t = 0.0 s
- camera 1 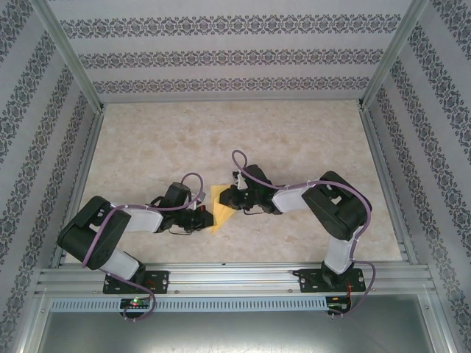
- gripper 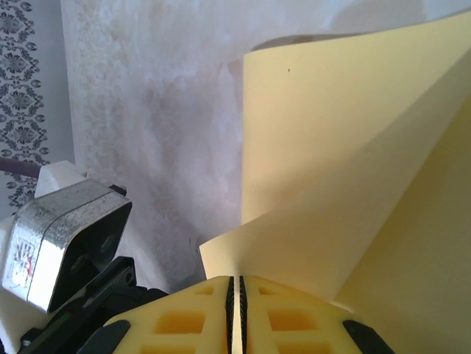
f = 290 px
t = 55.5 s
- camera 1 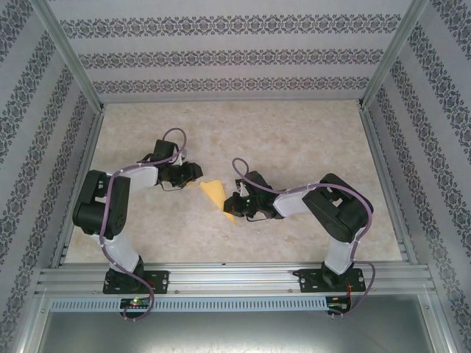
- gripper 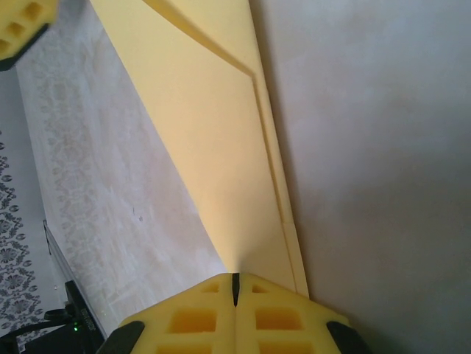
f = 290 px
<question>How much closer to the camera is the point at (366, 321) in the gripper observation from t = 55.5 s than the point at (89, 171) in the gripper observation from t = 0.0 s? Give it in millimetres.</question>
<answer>345 mm</answer>
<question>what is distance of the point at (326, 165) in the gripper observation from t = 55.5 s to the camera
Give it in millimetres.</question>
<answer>About 65 mm</answer>
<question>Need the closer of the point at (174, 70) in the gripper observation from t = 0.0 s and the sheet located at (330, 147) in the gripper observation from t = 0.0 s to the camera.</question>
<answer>The sheet located at (330, 147) in the gripper observation from t = 0.0 s</answer>
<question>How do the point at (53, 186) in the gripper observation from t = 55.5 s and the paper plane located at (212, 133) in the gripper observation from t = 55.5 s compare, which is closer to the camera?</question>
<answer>The paper plane located at (212, 133) in the gripper observation from t = 55.5 s</answer>
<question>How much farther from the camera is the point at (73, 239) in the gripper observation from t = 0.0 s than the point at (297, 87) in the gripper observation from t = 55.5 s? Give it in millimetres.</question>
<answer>36 mm</answer>
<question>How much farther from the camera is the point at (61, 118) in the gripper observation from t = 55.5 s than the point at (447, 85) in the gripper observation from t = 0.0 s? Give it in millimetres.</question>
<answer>201 mm</answer>
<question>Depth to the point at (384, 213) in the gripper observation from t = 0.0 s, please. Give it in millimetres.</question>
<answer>About 76 mm</answer>
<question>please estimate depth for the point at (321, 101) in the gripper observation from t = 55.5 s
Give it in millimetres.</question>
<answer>About 63 mm</answer>
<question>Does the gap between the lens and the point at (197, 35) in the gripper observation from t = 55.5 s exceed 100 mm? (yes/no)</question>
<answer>No</answer>
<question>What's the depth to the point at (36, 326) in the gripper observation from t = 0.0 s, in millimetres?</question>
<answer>About 139 mm</answer>
